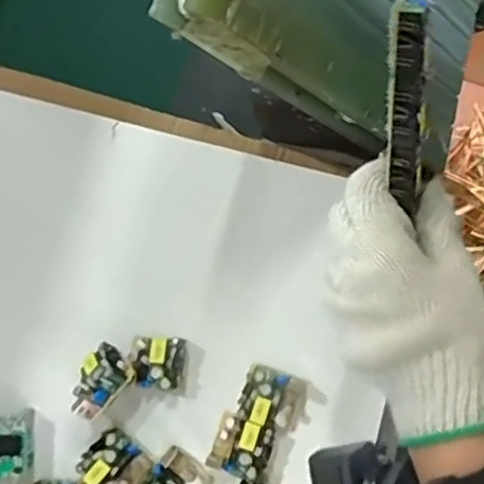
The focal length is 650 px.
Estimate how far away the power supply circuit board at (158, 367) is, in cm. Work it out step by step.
Opposite edges: (130, 364), (186, 364)
True size ~ 3.7 cm
Size in pixels = 186 - 130 = 56 px
Distance from the camera = focal length * true size / size in pixels = 650 * 3.7 / 56 = 42.9 cm
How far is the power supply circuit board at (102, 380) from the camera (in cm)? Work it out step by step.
Opposite edges: (122, 353), (71, 409)
True size ~ 5.0 cm
Size in pixels = sqrt((122 - 71)**2 + (409 - 353)**2) = 76 px
Distance from the camera = focal length * true size / size in pixels = 650 * 5.0 / 76 = 42.8 cm
